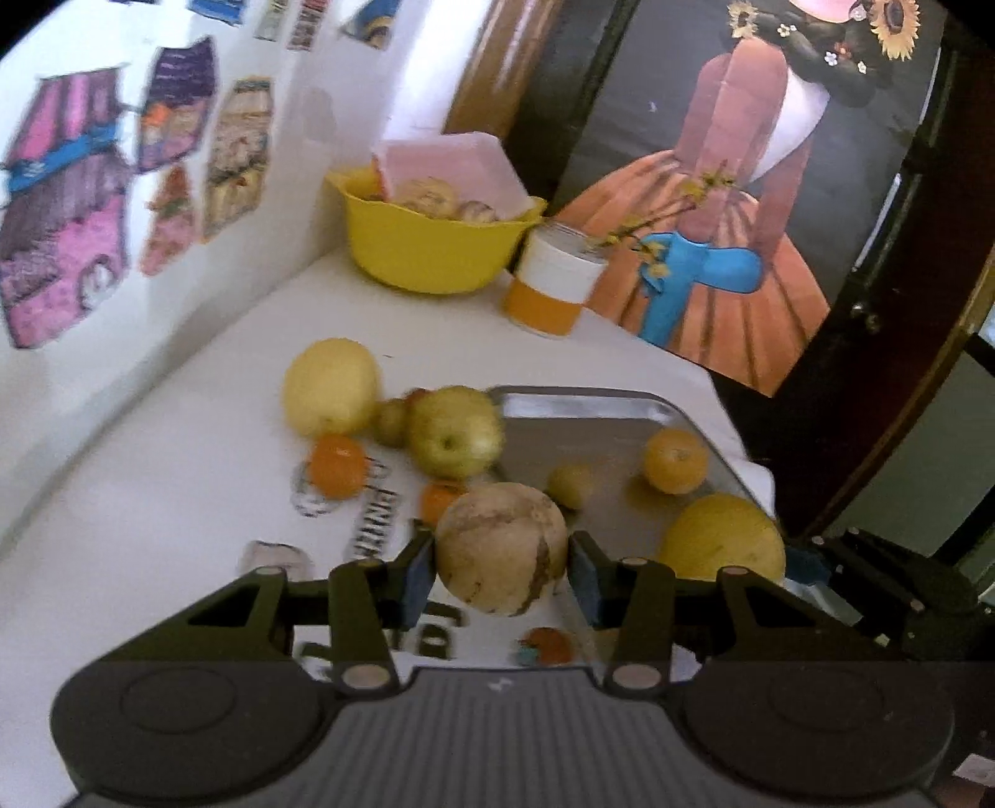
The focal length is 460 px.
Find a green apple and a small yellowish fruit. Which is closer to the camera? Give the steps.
Green apple: pixel (454, 436), depth ≈ 22.5 cm
Small yellowish fruit: pixel (569, 485), depth ≈ 26.6 cm
Depths: 22.5 < 26.6
Answer: green apple
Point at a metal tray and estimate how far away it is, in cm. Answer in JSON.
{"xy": [591, 423], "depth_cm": 35.6}
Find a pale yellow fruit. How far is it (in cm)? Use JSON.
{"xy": [330, 386], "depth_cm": 22.2}
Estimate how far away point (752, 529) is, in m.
0.154
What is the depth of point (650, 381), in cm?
47.0
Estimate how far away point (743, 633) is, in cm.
6.5
